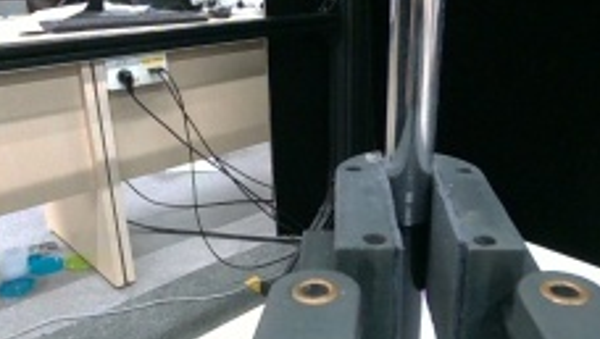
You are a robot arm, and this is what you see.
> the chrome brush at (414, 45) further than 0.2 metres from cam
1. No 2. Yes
1.
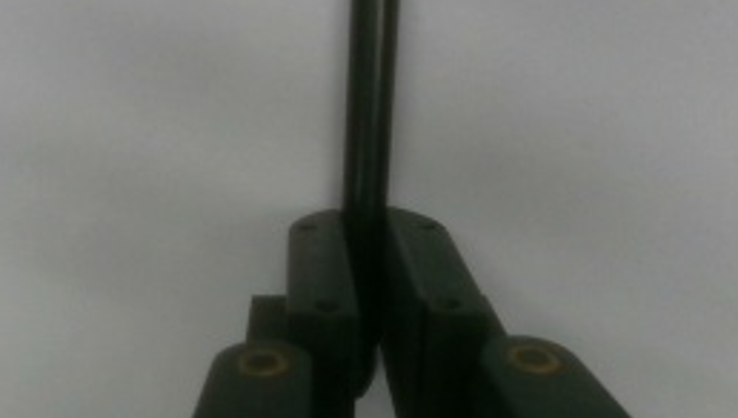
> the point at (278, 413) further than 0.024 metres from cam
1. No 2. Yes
2.
